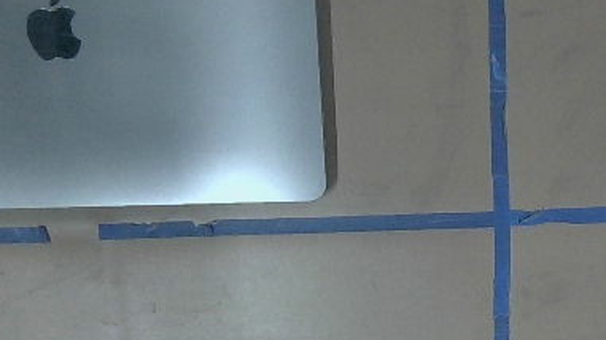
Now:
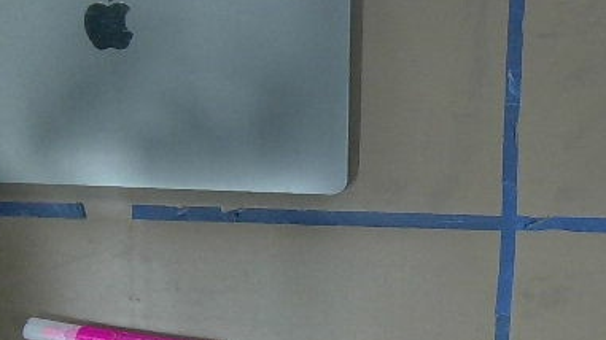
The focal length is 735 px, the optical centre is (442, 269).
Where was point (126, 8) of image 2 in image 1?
[71, 13]
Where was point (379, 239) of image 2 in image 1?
[364, 244]
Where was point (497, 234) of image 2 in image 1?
[490, 231]
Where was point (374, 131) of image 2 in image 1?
[351, 129]
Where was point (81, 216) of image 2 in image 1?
[45, 240]
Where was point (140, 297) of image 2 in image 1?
[115, 321]
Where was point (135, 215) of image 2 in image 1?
[103, 235]
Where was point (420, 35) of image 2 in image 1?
[394, 22]
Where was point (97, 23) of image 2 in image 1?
[41, 30]
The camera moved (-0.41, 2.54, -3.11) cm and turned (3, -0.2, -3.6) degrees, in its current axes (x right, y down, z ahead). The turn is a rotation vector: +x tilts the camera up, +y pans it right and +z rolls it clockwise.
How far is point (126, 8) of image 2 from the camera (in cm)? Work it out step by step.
In image 1: (71, 13)
Lens distortion: small
With the camera's turn undone = (71, 13) rotated by (-3, 0.2, 3.6) degrees = (96, 34)
Parallax in x = 96 − 126 = -30 px
Pixels from centre = 96 − 442 = -346 px
Depth = (focal length × move right − pixels from centre × move ahead) / parallax = (735 × (-0.41) − (-346) × (-3.11)) / (-30) = (-301.35 − 1076.06) / (-30) = -1377.41 / (-30) = 45.9 cm
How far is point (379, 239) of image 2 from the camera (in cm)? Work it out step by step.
In image 1: (364, 244)
Lens distortion: small
With the camera's turn undone = (364, 244) rotated by (-3, 0.2, 3.6) degrees = (367, 278)
Parallax in y = 278 − 239 = 39 px
Pixels from centre = 278 − 269 = 9 px
Depth = (focal length × move down − pixels from centre × move ahead) / parallax = (735 × 2.54 − 9 × (-3.11)) / 39 = (1866.9 − (-27.99)) / 39 = 1894.89 / 39 = 48.6 cm
